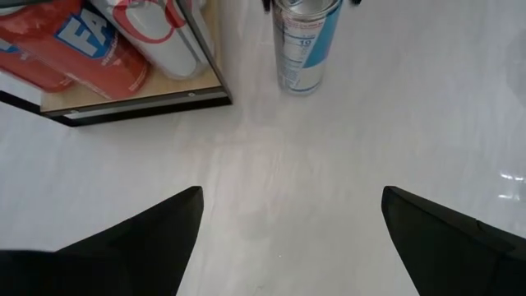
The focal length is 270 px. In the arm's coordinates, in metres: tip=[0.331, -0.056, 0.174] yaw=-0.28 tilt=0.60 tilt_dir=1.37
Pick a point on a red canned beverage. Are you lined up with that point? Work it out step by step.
Red canned beverage: at (59, 29)
Going straight down, the gripper lands at: (284, 210)
Offset right in the picture ≈ -0.145 m
Offset up in the picture ≈ 0.108 m
Picture right, in the arm's axes = (cos(yaw), sin(yaw)) = (cos(-0.28), sin(-0.28)) = (0.961, -0.276)
Picture up, in the arm's axes = (-sin(yaw), cos(yaw)) = (0.276, 0.961)
Move = offset right × picture right + offset up × picture up = -0.145 × (0.961, -0.276) + 0.108 × (0.276, 0.961) = (-0.110, 0.144) m
Goal = tip + move = (0.331, -0.056) + (-0.110, 0.144) = (0.221, 0.088) m
Distance to move = √((-0.110)² + 0.144²) = 0.181 m
Lined up (within 0.02 m)? 0.181 ≥ 0.02, so no
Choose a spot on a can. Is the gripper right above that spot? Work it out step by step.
Can: at (306, 17)
Going straight down, the gripper lands at: (284, 210)
Offset right in the picture ≈ 0.015 m
Offset up in the picture ≈ 0.126 m
Picture right, in the arm's axes = (cos(yaw), sin(yaw)) = (cos(-0.28), sin(-0.28)) = (0.961, -0.276)
Picture up, in the arm's axes = (-sin(yaw), cos(yaw)) = (0.276, 0.961)
Move = offset right × picture right + offset up × picture up = 0.015 × (0.961, -0.276) + 0.126 × (0.276, 0.961) = (0.049, 0.117) m
Goal = tip + move = (0.331, -0.056) + (0.049, 0.117) = (0.380, 0.061) m
Distance to move = √(0.049² + 0.117²) = 0.127 m
Lined up (within 0.02 m)? 0.127 ≥ 0.02, so no
